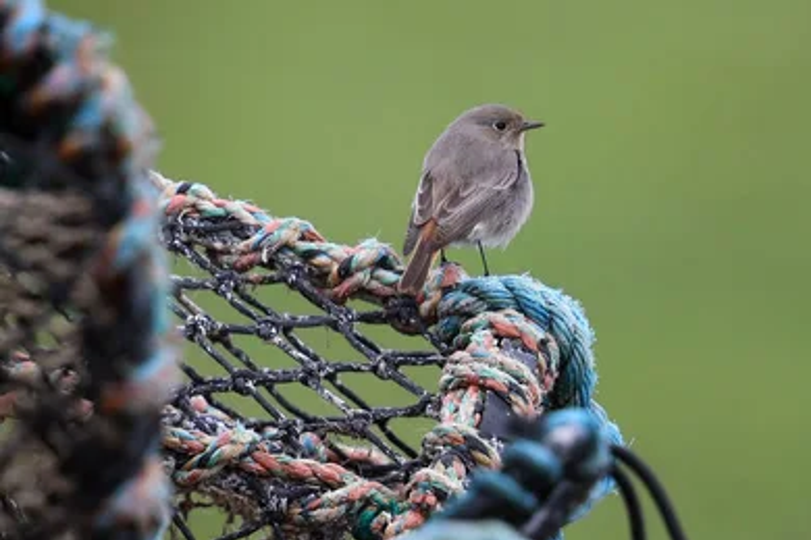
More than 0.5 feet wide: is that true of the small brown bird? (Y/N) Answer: N.
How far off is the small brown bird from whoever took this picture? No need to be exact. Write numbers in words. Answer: Four feet.
